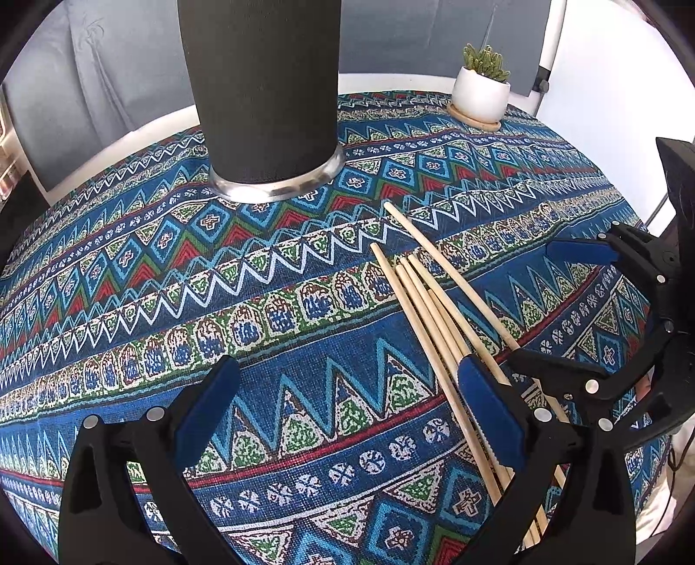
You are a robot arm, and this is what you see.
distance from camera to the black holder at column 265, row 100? 123 mm
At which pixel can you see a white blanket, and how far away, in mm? I can't spot any white blanket.
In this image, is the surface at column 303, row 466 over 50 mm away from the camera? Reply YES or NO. YES
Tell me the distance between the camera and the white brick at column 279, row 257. This photo doesn't show any white brick.
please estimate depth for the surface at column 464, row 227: 170 mm
